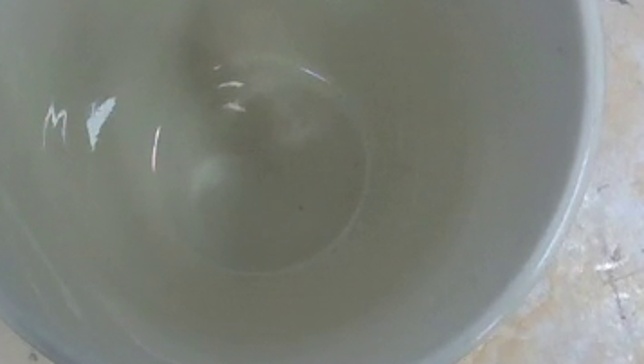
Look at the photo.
Give me the depth of the spot at pixel (614, 114). (in inches) Round it.
9 in
Which would the camera see as farther away: the spot at pixel (414, 253) or the spot at pixel (576, 56)?
The spot at pixel (414, 253)
What's the distance to the spot at pixel (349, 9) from the camera position, in inches? Round it.
5 in
What distance separates the spot at pixel (302, 0) from the camera, in inches? Round it.
5 in
How far apart, point to point, are the spot at pixel (614, 114) and the spot at pixel (78, 294), in inches? Round it.
7 in
distance from camera to the spot at pixel (377, 53), in inches? Round it.
5 in
Guess how far the spot at pixel (78, 294) is from the lens. (in inches) Round it.
4 in
